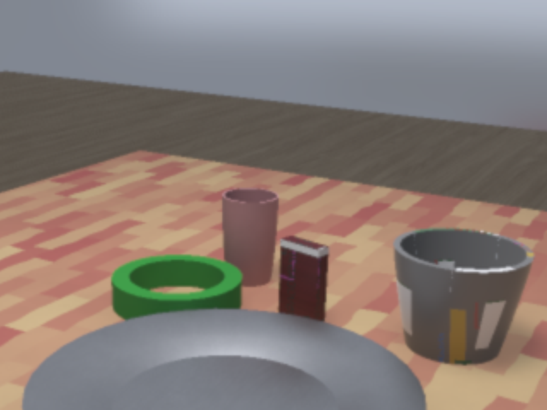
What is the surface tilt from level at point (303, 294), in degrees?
~90 deg

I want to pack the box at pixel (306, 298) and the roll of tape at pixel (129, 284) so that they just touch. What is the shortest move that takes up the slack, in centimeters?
~3.0 cm

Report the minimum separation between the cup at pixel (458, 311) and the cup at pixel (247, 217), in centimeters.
~12.5 cm

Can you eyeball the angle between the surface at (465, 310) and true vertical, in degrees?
~11 deg

